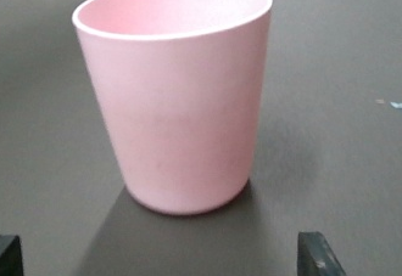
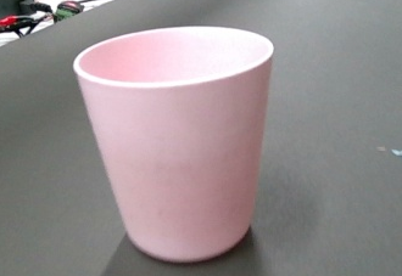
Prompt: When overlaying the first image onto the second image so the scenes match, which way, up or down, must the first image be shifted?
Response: Down

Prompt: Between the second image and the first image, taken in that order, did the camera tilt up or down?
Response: Down

